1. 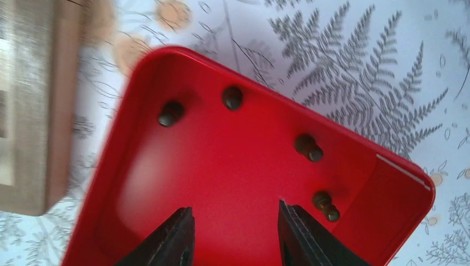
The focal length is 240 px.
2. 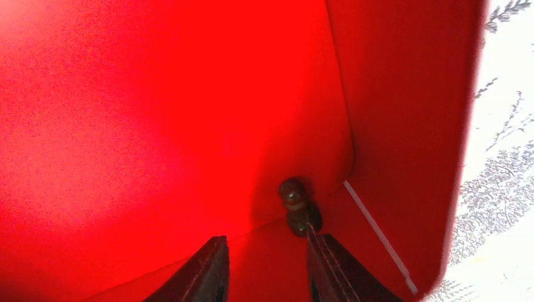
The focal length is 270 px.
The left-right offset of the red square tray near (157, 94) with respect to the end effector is 3.8 cm left.
